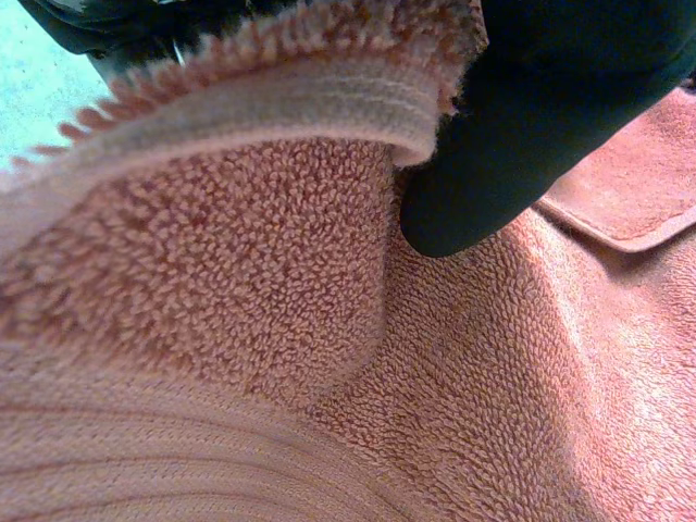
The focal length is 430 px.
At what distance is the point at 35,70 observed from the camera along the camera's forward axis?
0.526 m

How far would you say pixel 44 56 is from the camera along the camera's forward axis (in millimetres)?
525

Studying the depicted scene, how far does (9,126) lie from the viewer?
53.5 cm
